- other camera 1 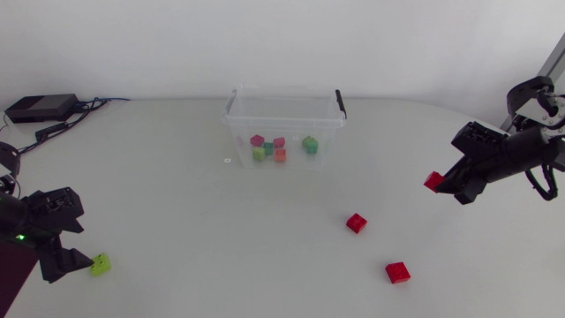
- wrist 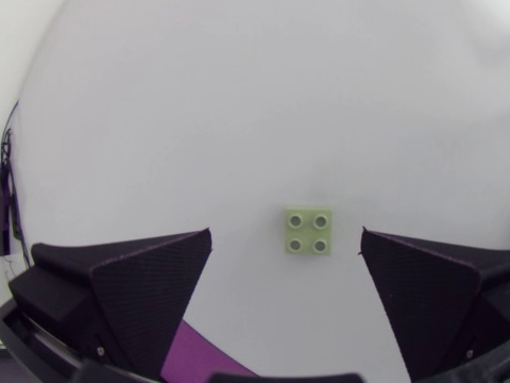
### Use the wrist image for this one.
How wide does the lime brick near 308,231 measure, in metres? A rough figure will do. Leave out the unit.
0.03

